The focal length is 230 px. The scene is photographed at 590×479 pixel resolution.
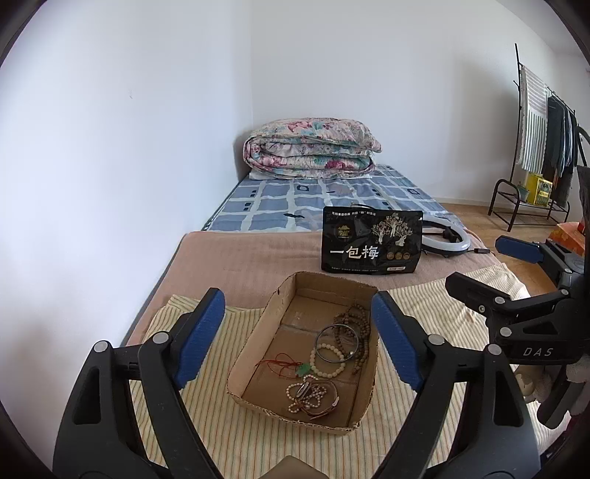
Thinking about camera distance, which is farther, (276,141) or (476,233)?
(476,233)

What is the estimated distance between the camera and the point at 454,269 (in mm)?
495

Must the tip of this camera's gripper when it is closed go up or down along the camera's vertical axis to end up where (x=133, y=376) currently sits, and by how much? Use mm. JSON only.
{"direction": "down", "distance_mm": 23}

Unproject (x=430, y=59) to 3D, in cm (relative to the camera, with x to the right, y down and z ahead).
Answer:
(105.9, -136.1, 115.6)

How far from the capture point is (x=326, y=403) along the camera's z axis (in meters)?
0.248

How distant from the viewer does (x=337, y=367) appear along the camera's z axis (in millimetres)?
300

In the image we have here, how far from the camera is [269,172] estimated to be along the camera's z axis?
1.183 meters

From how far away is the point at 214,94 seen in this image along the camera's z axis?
76.6cm

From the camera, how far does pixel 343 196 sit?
97.8cm

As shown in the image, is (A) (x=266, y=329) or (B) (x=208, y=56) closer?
(A) (x=266, y=329)

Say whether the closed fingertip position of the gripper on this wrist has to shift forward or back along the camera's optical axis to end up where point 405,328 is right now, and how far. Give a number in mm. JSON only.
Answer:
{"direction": "back", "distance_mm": 47}

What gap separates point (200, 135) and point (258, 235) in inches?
16.48

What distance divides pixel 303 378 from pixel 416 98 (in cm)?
187.3

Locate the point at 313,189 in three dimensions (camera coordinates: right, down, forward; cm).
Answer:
(8.4, -20.0, 105.2)

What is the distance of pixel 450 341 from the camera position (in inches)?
12.29

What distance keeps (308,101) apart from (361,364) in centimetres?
159.0

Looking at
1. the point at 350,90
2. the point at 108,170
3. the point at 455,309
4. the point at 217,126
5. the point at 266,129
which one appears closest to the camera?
the point at 108,170

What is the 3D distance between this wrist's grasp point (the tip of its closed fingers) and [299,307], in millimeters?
302

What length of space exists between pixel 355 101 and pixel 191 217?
138.0 cm

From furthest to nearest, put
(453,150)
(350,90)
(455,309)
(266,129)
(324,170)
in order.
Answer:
(453,150), (350,90), (324,170), (266,129), (455,309)

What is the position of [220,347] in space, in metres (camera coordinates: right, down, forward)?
(-0.125, 0.192, 0.331)

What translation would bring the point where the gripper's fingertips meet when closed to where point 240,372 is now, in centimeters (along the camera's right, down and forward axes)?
(-7.4, 15.4, 12.9)

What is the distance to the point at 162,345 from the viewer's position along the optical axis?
71 mm

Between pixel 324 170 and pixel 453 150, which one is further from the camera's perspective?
pixel 453 150

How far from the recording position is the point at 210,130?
77.2 cm

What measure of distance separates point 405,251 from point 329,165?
2.668 feet

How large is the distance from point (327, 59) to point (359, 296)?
5.210ft
